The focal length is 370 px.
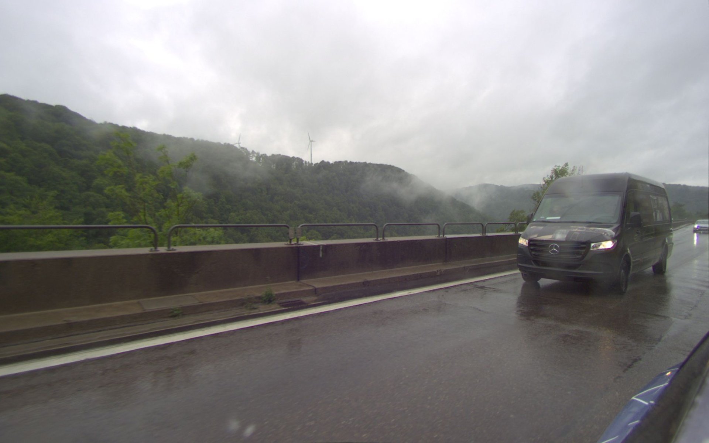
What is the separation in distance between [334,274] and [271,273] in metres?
1.52

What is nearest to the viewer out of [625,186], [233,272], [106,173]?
[233,272]

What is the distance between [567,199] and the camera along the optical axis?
9584mm

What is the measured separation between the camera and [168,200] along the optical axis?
9.92 m

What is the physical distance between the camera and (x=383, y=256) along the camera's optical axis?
8.95 meters

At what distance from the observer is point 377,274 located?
8447mm

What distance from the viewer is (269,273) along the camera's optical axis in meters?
7.02

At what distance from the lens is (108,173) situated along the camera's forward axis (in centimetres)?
982

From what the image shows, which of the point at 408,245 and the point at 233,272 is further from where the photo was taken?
the point at 408,245

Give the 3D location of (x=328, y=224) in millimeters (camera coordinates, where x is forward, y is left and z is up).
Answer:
(8083, 482, -154)

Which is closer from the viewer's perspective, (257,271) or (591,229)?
(257,271)

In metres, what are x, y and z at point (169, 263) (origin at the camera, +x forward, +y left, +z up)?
(5.89, 2.90, -0.72)

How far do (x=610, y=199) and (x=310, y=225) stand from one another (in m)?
7.31

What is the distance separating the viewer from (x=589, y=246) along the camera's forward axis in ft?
23.5

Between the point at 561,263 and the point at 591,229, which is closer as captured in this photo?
the point at 591,229

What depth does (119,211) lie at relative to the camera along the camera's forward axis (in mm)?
10871

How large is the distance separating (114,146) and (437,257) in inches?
369

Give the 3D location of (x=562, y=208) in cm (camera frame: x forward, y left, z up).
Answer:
(905, -524, 21)

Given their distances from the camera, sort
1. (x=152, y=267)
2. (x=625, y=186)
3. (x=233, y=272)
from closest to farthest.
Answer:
1. (x=152, y=267)
2. (x=233, y=272)
3. (x=625, y=186)

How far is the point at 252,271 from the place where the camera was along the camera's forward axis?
6.81 metres

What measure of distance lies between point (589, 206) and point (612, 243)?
2.16 meters

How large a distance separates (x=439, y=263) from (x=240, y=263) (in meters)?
5.83

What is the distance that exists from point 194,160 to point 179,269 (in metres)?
5.17
